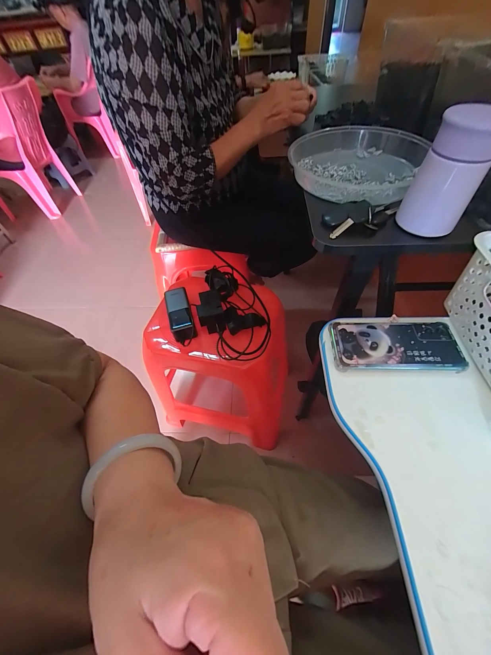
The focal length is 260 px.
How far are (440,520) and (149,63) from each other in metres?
0.791

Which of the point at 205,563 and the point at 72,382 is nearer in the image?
the point at 205,563

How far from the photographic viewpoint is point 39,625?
0.138 metres

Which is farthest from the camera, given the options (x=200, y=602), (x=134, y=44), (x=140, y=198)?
(x=140, y=198)

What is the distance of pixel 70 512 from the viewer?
179mm

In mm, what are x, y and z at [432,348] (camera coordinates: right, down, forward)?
(256, 28, 357)

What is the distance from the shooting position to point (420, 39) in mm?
863

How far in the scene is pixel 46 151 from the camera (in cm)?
202.1

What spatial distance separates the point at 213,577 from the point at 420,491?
10.61 inches

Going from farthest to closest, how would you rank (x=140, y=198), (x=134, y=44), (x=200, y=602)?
(x=140, y=198) > (x=134, y=44) > (x=200, y=602)

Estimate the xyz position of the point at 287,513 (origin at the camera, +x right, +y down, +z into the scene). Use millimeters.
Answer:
(53, 236, 331)

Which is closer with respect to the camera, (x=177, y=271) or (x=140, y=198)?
(x=177, y=271)

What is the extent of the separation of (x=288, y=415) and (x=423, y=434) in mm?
705

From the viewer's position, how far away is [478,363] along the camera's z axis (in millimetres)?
341

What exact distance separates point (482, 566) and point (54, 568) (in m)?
0.341

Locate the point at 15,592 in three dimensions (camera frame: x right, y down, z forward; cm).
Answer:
(-12.1, 13.9, 13.8)

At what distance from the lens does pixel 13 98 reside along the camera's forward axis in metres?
1.745

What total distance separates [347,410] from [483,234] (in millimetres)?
289

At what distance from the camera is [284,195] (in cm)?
71.1

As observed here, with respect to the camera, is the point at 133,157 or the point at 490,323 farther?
the point at 133,157

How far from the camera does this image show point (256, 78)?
2.129 m

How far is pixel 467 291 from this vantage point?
35.3 cm

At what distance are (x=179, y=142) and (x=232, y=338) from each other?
423 millimetres
